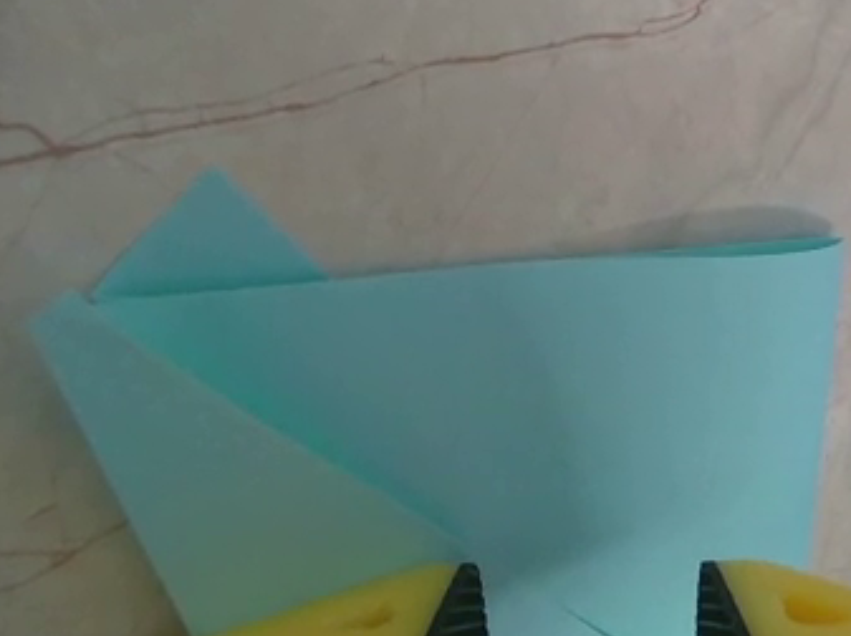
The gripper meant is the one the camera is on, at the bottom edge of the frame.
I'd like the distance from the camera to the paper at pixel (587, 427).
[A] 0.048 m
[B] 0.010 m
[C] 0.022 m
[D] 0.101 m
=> [D]
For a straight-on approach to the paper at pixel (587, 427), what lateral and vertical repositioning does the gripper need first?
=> 0.000 m right, then 0.010 m up
